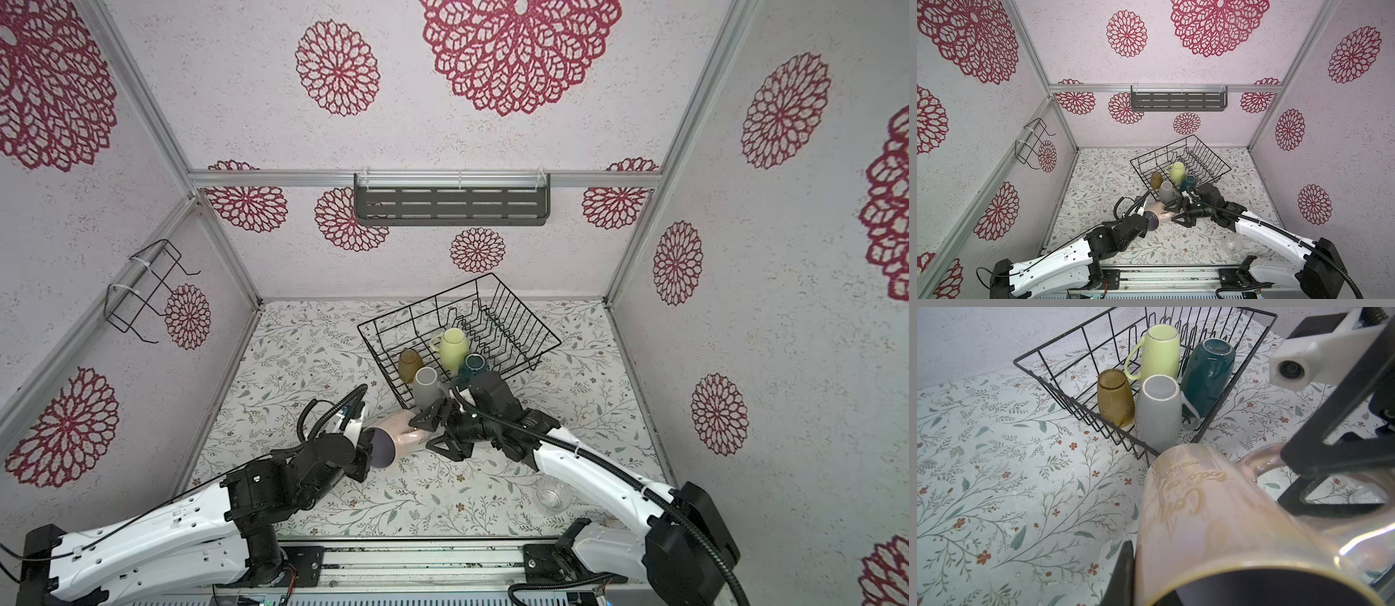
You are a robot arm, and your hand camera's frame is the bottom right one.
Q1. Quick one: depth of the pink mug located at x=1201, y=514 (cm)?
A1. 6.4 cm

Q2. Quick one: the surface at x=1237, y=334 nearer the lens than the surface at x=1044, y=529? Yes or no?
A2. No

Q3. The surface at x=1044, y=529 from the pink mug located at x=1201, y=514, distance (cm)?
A3. 28.3 cm

Q4. Any idea how far the surface at x=1237, y=334 is from the surface at x=983, y=415 (cm)?
A4. 76.3 cm

